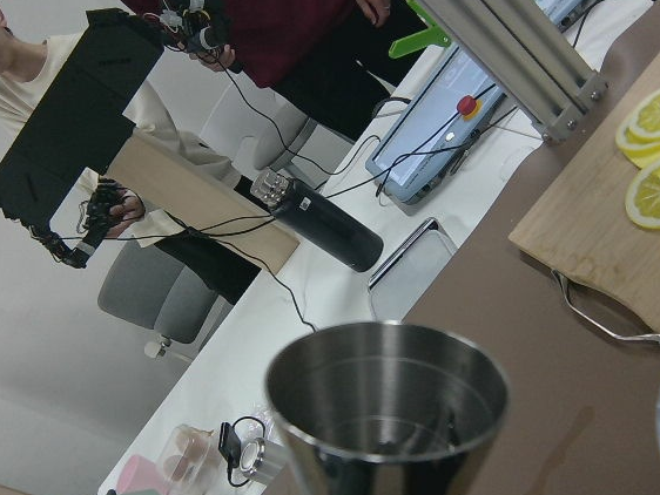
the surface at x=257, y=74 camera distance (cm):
151.9
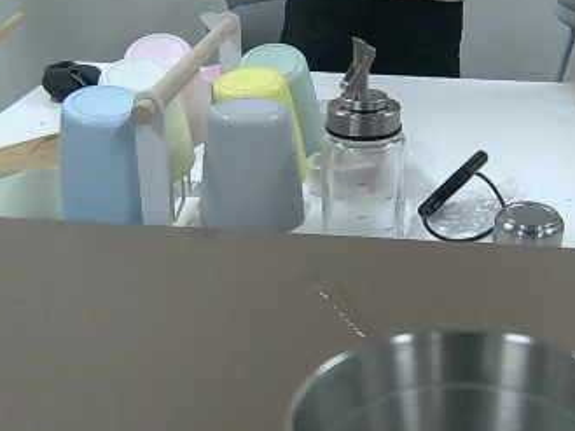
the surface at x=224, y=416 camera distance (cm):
36.7
